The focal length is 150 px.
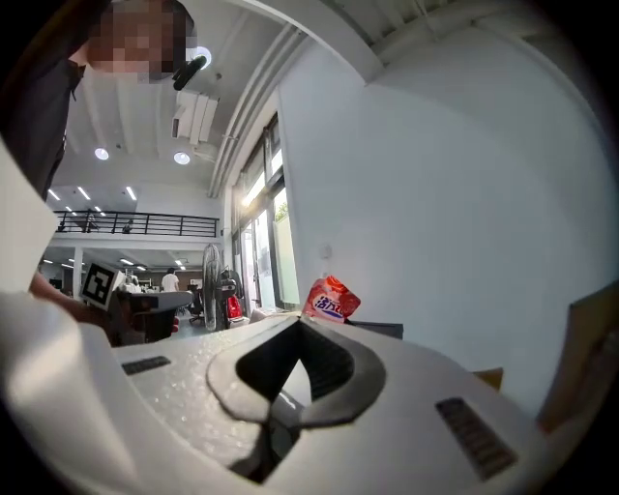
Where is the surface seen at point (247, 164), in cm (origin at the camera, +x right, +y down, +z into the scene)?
(-162.9, -242.0, 381.3)

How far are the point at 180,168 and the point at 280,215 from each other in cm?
496.5

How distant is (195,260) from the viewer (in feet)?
16.624

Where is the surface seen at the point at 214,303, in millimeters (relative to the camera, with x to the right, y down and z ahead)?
(-744, 471, 1079)

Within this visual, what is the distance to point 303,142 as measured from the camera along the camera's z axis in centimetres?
128.3

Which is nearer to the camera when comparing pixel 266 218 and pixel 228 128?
pixel 266 218

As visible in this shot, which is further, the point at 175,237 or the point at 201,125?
the point at 175,237

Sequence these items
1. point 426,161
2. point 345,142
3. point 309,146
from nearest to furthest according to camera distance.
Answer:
point 426,161
point 345,142
point 309,146

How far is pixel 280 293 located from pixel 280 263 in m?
0.452

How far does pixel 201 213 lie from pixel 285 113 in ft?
16.191

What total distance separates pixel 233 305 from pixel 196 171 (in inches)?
198.76

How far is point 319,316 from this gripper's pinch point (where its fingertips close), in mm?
387

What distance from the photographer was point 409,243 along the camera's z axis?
2.059 feet

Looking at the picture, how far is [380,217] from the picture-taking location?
749 millimetres

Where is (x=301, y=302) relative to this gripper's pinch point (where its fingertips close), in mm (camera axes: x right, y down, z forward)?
(-6, 436, 1146)

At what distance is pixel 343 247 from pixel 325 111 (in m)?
1.243

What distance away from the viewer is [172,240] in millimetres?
4187

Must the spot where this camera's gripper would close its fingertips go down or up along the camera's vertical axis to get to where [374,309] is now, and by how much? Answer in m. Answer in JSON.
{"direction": "down", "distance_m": 0.311}

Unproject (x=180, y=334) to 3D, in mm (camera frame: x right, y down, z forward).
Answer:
(-2861, 2037, 2516)

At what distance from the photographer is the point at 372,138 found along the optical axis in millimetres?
744

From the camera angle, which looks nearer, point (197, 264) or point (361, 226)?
point (361, 226)

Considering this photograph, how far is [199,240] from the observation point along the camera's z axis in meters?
4.757

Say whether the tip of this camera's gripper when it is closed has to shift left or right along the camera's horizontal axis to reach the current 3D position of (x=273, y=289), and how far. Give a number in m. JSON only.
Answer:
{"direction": "left", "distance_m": 0.455}

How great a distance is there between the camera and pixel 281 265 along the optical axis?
2169 millimetres

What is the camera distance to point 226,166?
4003mm

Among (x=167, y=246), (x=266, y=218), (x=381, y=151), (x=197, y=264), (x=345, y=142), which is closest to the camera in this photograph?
(x=381, y=151)

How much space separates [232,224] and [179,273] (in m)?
3.160
